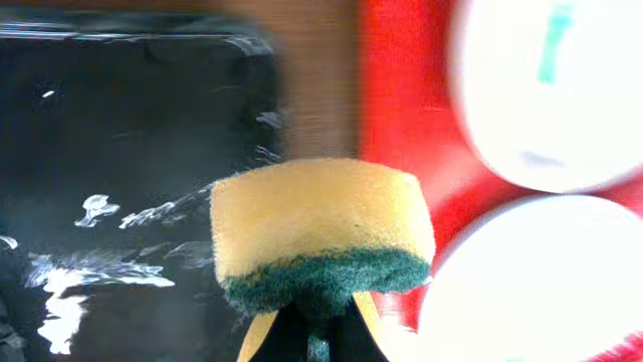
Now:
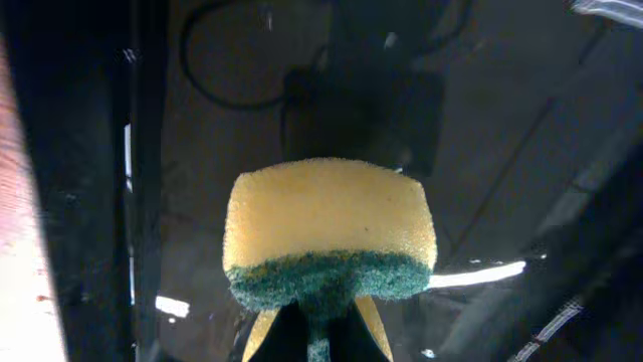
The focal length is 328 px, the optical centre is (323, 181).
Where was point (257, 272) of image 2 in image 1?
moved
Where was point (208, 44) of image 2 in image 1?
out of view
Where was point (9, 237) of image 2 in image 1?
out of view
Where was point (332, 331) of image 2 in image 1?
on the gripper
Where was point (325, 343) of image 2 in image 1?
on the gripper
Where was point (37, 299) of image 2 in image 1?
out of view
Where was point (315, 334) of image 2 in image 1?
on the gripper
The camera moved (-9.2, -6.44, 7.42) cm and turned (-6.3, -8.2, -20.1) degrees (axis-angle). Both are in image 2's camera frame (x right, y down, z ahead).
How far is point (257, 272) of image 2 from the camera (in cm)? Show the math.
In image 1: it moved, so can't triangulate
Estimated depth ≈ 7.4 cm
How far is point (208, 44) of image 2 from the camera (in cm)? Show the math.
In image 1: out of view, so can't triangulate
Estimated depth ≈ 10.1 cm
